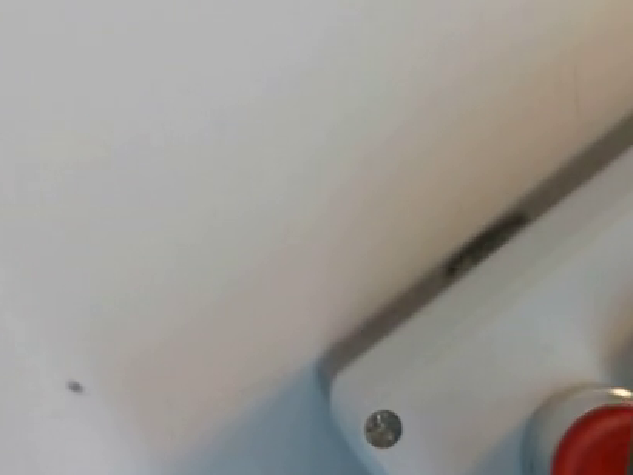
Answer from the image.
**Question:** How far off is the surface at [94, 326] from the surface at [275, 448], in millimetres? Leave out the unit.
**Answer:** 56

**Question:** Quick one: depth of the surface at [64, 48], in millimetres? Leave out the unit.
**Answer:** 236

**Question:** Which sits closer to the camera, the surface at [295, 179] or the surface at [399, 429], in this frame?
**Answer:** surface at [399, 429]

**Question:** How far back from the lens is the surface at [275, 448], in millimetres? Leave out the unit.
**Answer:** 244

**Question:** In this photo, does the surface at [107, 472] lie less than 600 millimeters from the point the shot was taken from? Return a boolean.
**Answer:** True

